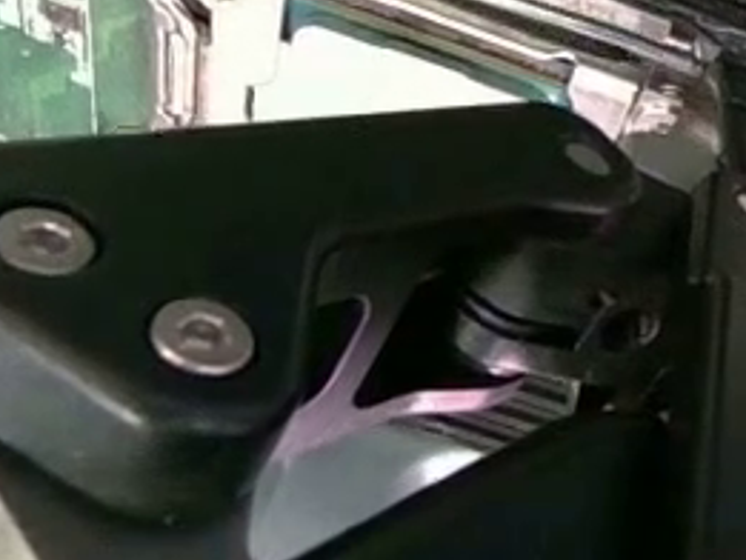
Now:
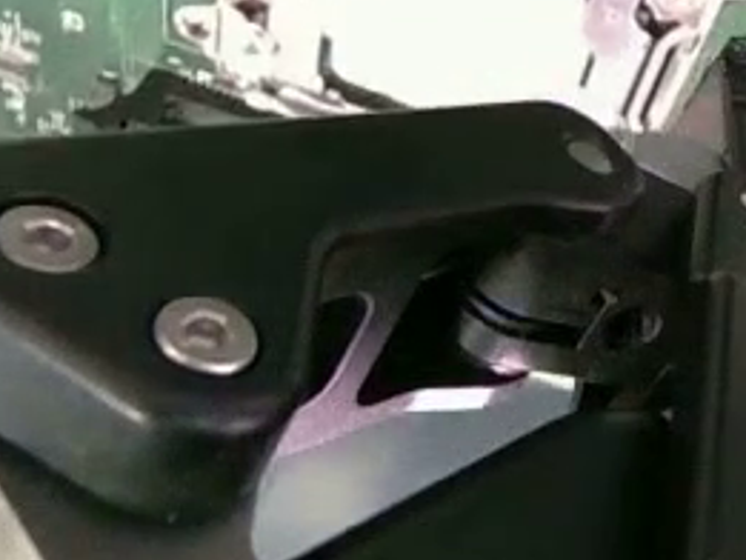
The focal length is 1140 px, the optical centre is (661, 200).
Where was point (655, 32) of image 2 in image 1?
hidden
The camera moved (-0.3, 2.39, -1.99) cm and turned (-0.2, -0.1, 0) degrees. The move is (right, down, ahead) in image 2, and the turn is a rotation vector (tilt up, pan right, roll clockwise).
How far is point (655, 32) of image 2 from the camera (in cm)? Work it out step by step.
In image 1: hidden, so can't triangulate
Estimated depth ≈ 19.3 cm
